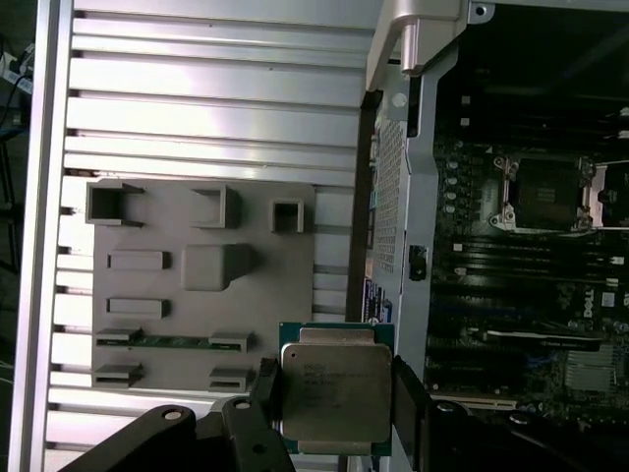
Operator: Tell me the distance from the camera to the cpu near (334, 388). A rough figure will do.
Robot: 0.15 m
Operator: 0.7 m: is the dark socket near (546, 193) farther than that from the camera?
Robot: no
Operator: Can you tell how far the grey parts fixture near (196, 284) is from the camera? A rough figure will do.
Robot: 0.24 m
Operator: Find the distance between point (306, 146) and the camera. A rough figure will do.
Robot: 0.39 m
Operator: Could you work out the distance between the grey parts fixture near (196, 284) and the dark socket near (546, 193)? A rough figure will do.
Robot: 0.33 m
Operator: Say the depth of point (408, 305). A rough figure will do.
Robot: 0.22 m
